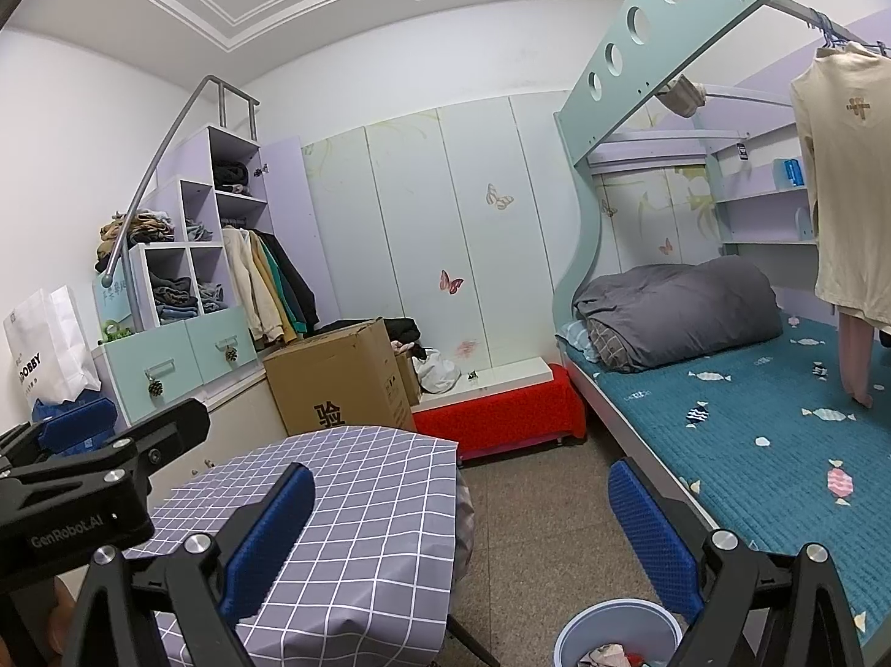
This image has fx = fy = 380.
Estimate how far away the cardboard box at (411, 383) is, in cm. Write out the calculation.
Real size ≈ 24.5 cm
Opposite edges: (402, 353), (417, 404)
Size in the image = sqrt((417 - 402)^2 + (404 - 353)^2) = 53 px
Distance from the camera = focal length * real size / size in the image = 380 * 24.5 / 53 = 175.7 cm
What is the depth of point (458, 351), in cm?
202.3
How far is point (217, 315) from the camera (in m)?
1.224
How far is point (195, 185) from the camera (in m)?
1.182
